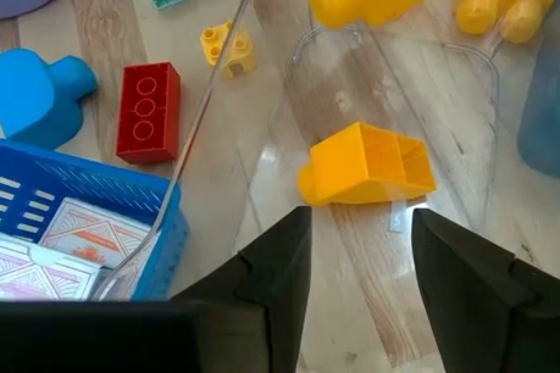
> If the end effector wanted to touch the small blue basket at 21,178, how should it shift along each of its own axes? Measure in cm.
The gripper should go 18.5 cm left, 3.4 cm down and 11.0 cm forward.
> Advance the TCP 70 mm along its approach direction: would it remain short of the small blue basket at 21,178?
yes
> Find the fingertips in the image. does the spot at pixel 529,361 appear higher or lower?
The spot at pixel 529,361 is lower in the image.
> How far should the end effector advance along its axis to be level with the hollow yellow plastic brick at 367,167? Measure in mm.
About 86 mm, forward only.
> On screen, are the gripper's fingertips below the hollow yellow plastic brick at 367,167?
Yes.
